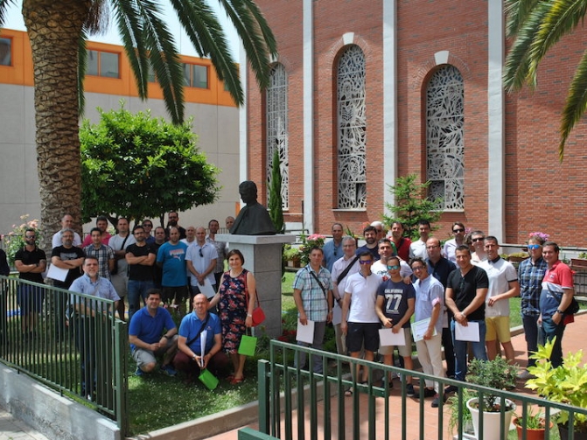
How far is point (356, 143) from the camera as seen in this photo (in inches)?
911

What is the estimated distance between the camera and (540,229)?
61.2 feet

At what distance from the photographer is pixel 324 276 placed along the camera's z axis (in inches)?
331

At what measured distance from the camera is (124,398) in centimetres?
639

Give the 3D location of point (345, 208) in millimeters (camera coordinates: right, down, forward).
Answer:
(1831, -396, 23505)

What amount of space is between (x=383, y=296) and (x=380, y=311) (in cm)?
19

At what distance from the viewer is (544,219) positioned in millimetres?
18609

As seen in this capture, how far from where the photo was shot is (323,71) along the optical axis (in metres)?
23.7

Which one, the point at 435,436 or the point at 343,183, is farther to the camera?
the point at 343,183

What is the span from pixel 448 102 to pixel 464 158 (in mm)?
1888

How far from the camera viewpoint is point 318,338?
8.49 m

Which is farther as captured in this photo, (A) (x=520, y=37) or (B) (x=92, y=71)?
(B) (x=92, y=71)

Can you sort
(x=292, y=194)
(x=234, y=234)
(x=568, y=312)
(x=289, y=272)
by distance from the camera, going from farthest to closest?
(x=292, y=194) > (x=289, y=272) > (x=234, y=234) > (x=568, y=312)

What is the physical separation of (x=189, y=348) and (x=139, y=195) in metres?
14.6

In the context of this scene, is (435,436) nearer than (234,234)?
Yes

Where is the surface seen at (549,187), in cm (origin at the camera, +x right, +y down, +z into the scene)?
(698, -88, 1845)

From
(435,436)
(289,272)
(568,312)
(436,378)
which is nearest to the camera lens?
(436,378)

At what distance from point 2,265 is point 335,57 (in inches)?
601

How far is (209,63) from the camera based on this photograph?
3209cm

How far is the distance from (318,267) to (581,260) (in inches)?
407

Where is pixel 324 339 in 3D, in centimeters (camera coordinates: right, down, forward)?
(48, 182, 1021)

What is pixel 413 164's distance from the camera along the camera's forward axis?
838 inches

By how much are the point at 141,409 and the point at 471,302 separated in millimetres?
3838
